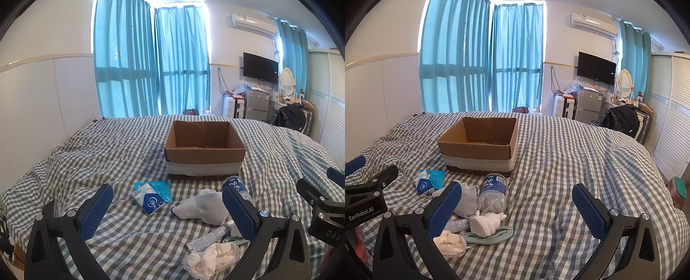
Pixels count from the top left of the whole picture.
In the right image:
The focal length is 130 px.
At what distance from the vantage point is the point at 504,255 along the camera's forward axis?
0.180 metres

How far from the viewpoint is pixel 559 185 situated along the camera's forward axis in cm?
32.3

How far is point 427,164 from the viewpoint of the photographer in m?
0.386

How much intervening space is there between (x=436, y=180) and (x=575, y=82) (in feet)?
7.155

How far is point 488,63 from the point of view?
2003mm

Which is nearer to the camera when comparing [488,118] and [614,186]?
[614,186]

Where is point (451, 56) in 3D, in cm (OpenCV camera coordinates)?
(-68.8, -92.9, 104.5)

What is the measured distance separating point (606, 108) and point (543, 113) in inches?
46.12

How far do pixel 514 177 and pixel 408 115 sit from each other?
0.867 meters

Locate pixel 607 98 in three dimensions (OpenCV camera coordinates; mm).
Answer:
(1541, -793, 1807)

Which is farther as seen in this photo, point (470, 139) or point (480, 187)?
point (470, 139)

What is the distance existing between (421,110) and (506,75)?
177.7cm

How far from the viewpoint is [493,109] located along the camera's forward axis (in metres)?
2.465

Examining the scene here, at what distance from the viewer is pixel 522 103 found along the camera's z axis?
8.009ft

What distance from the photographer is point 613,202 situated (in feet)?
0.717

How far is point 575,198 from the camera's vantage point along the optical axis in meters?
0.094

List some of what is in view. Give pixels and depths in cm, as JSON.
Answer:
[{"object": "cardboard box", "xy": [478, 152], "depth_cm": 33.5}]
